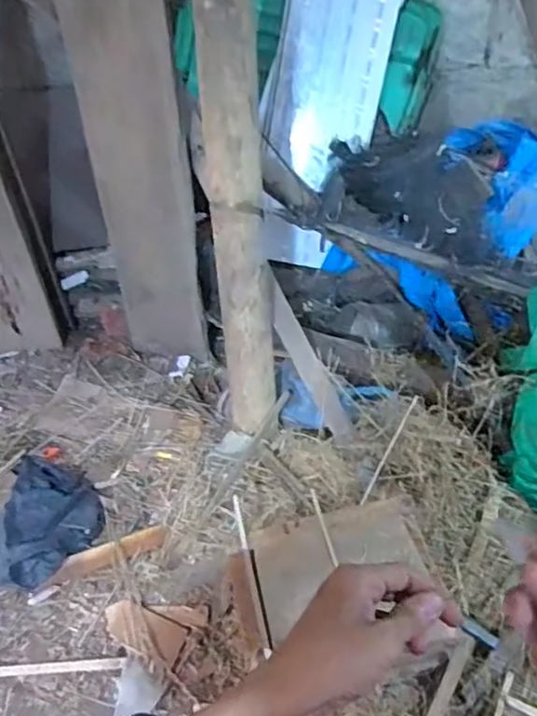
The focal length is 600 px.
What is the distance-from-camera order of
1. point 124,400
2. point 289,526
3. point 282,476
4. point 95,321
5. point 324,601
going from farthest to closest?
point 95,321 > point 124,400 > point 282,476 > point 289,526 > point 324,601

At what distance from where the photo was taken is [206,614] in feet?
2.92

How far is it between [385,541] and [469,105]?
3.559 feet

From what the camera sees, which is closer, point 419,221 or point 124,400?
point 419,221

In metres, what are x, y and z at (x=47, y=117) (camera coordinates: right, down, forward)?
(-0.499, -0.540, 1.361)

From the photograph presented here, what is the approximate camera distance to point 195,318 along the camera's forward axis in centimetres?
123.5

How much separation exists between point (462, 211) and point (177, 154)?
51.4 centimetres

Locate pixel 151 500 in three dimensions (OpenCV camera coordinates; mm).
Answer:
(-210, 255, 1049)

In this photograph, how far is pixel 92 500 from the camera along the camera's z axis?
3.354ft

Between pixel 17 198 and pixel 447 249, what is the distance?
2.693 feet

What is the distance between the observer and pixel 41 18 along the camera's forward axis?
1281 millimetres

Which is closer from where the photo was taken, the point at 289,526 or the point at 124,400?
the point at 289,526

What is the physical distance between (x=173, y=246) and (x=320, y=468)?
1.727ft

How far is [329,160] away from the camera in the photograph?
127.6 centimetres

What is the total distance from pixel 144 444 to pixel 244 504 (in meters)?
0.26

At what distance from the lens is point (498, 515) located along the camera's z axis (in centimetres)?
92.0

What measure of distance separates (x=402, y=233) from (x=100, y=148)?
1.792ft

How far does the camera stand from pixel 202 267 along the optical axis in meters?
1.19

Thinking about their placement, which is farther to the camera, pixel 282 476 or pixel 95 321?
pixel 95 321

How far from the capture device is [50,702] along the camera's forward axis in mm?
830

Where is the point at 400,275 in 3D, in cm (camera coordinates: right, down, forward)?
(25.6, -15.9, 117.5)

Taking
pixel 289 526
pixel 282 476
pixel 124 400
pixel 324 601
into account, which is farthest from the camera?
pixel 124 400

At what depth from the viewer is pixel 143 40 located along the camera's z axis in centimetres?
93.5
